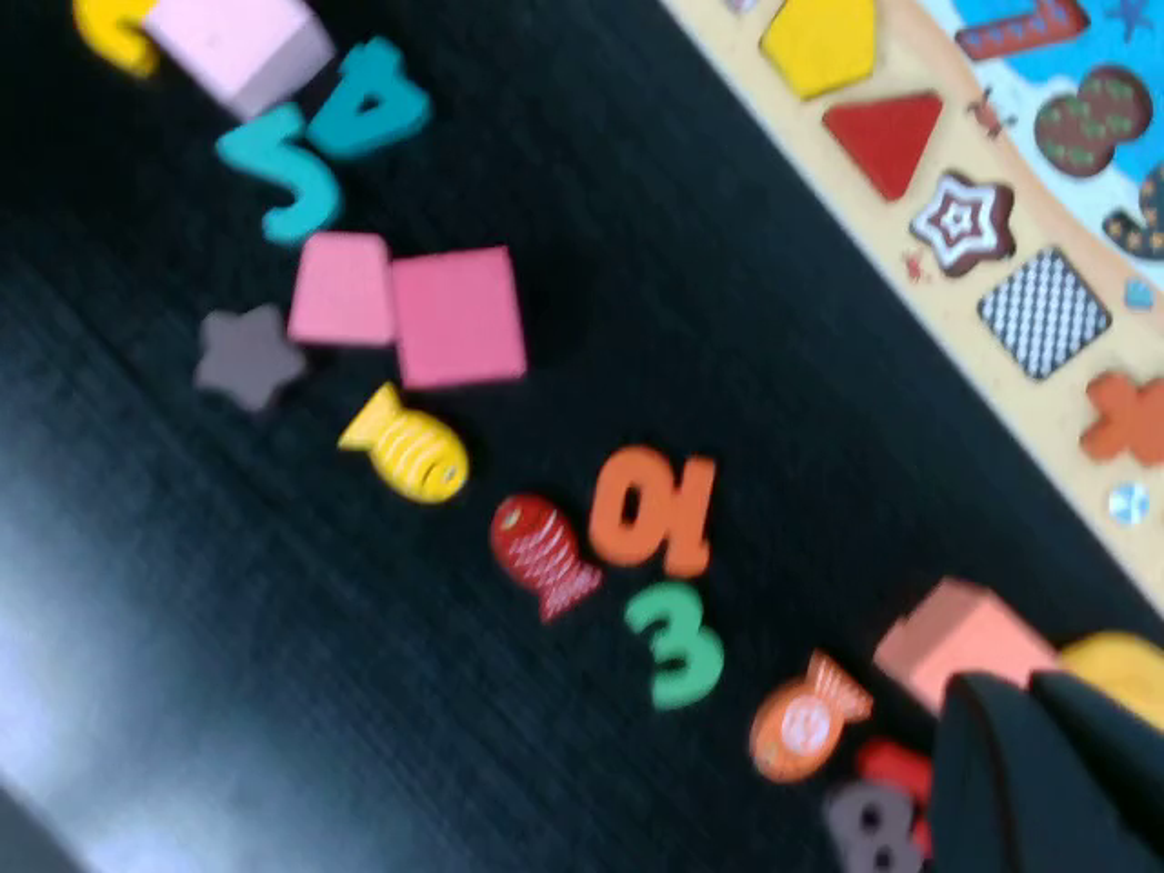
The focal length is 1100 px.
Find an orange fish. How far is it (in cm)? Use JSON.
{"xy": [797, 722], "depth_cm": 37.2}
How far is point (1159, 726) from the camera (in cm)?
36.0
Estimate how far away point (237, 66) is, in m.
0.33
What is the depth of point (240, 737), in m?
0.37
